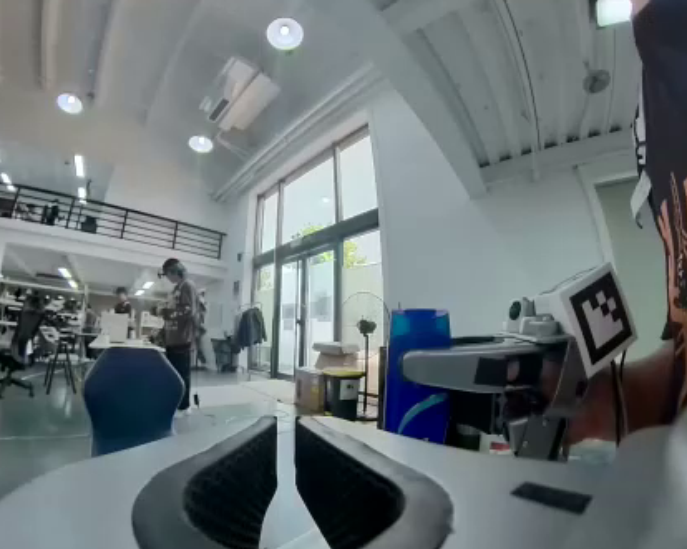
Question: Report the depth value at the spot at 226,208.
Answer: about 5.73m

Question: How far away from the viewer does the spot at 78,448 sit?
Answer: about 0.82m

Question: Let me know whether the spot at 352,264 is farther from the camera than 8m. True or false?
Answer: false

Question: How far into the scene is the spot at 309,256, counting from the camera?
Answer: about 4.38m

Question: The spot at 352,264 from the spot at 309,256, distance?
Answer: about 0.92m

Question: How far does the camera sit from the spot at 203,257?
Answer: about 5.08m

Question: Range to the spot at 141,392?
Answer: about 0.79m

